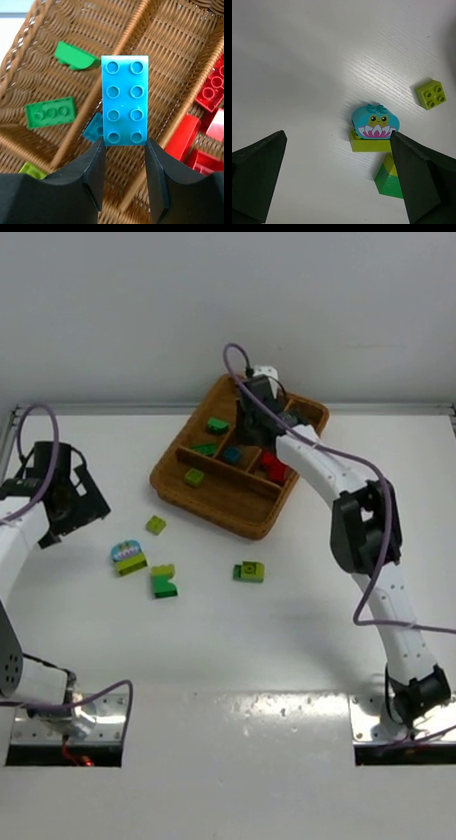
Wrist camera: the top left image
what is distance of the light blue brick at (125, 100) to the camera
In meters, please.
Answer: 0.128
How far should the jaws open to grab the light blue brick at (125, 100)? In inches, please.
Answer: 1.3
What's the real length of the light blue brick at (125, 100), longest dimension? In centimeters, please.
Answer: 6.3
